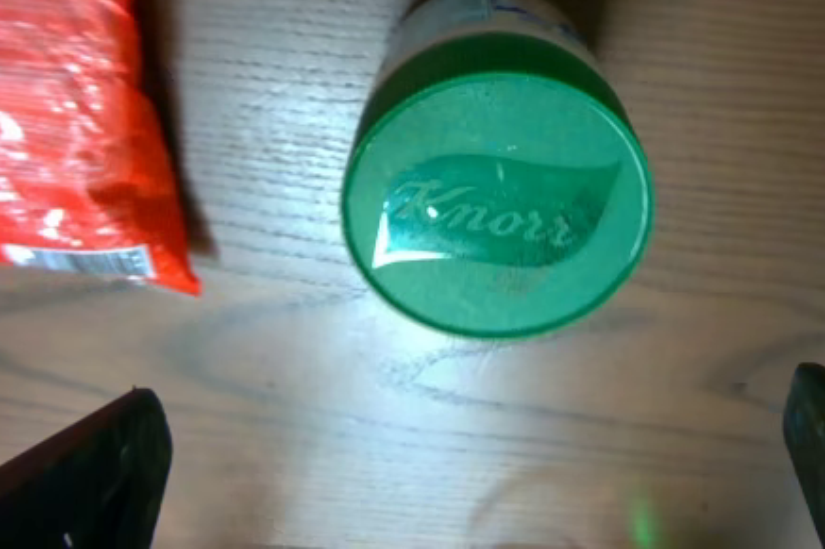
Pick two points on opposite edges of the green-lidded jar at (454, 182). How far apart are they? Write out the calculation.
True size ≈ 6.1 cm
Edges: (346, 237), (618, 101)
Size in the image = √((618 − 346)² + (237 − 101)²) = 304 px
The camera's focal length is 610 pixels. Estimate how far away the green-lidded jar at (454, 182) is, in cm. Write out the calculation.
Depth = focal length × true size ÷ size in the image = 610 × 6.1 ÷ 304 = 12.2 cm
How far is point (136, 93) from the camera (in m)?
0.18
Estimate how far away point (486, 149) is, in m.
0.12
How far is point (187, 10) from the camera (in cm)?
18.8
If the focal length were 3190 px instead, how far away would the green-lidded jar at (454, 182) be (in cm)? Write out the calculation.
Depth = focal length × true size ÷ size in the image = 3190 × 6.1 ÷ 304 = 64.0 cm
